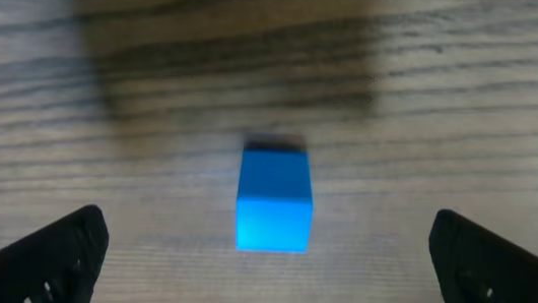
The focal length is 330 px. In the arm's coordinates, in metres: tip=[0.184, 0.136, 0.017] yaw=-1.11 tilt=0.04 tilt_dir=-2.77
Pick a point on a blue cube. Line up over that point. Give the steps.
Blue cube: at (275, 198)
Going straight down, the gripper lands at: (268, 192)
Gap right in the image ≈ 0.003 m
Gap up in the image ≈ 0.000 m
Image right, in the arm's axes = (cos(yaw), sin(yaw)) = (cos(-1.11), sin(-1.11)) = (0.445, -0.896)
Image up, in the arm's axes = (-sin(yaw), cos(yaw)) = (0.896, 0.445)
Move = gap right · image right + gap up · image up = 0.003 · (0.445, -0.896) + 0.000 · (0.896, 0.445) = (0.001, -0.003) m
New position = tip + move = (0.184, 0.136) + (0.001, -0.003) = (0.185, 0.133) m
Distance to move = √(0.001² + (-0.003)²) = 0.003 m
Lined up to begin with (within 0.02 m)? 0.003 < 0.02, so yes
